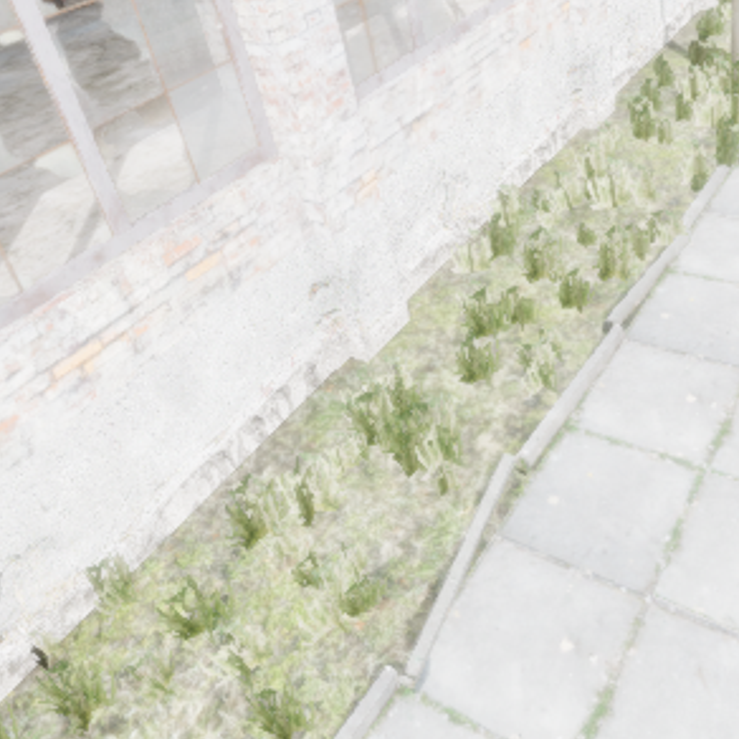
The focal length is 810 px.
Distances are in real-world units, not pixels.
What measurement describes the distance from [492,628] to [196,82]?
24.8 ft

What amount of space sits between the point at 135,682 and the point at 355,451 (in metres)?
1.79

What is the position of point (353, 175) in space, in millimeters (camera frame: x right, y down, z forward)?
(-124, -1487, 6076)

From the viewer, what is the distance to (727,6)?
10796 mm

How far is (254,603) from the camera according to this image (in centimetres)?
542

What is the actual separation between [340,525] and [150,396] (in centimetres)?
147

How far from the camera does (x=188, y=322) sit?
18.3ft

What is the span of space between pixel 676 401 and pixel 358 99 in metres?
3.38

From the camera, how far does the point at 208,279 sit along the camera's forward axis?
5.59 m

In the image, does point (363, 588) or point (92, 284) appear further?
point (363, 588)

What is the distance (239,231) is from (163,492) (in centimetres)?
177

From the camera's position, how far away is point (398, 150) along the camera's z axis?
672 centimetres

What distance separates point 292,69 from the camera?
209 inches

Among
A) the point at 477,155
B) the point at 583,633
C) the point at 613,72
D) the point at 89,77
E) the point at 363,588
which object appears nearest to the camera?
the point at 583,633

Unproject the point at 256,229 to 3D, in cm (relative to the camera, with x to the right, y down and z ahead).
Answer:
(-78, -102, 578)

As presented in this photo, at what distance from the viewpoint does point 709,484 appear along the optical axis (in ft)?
16.7

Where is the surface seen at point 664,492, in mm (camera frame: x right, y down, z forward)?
(1870, 746, 5181)

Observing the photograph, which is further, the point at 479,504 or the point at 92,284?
the point at 479,504

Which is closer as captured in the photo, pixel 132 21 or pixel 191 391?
pixel 191 391

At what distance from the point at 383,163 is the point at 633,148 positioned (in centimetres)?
357

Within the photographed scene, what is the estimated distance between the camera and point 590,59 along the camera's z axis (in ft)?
28.2

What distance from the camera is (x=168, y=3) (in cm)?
1362

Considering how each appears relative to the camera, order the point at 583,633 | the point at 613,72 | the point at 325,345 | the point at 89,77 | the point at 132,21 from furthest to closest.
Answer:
the point at 132,21 → the point at 89,77 → the point at 613,72 → the point at 325,345 → the point at 583,633
